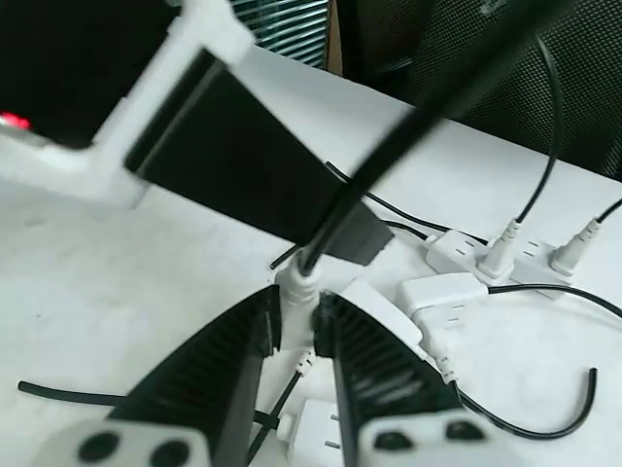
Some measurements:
What depth would a depth sensor at the camera report for the white outlet socket block at (320, 432)? Reply in plain English. The depth of the white outlet socket block at (320, 432) is 19.6 cm.
What distance separates the spot at (566, 63) from the camera? Reply in plain English. Relative to the camera, the spot at (566, 63) sits at a depth of 40.6 cm.
If you stretched a string from the spot at (544, 265) straight to the white outlet socket block at (320, 432), how long would it be? Reply in plain English. Measured in 3D, the distance from the spot at (544, 265) to the white outlet socket block at (320, 432) is 18.1 cm.
the depth at the spot at (548, 303)? Reply in plain English. Seen from the camera, the spot at (548, 303) lies at a depth of 28.4 cm.
What's the depth to the spot at (473, 388)? Reply in plain English. The distance from the camera to the spot at (473, 388) is 23.6 cm.
Camera-wise, the spot at (146, 285) or the spot at (14, 396), which is closer? Reply in plain English. In this photo, of the spot at (146, 285) and the spot at (14, 396), the one closer to the camera is the spot at (14, 396).
Which one is deeper in the image, the spot at (374, 104) or the spot at (544, 265)? Reply in plain English. Between the spot at (544, 265) and the spot at (374, 104), the greater distance from the camera belongs to the spot at (374, 104).
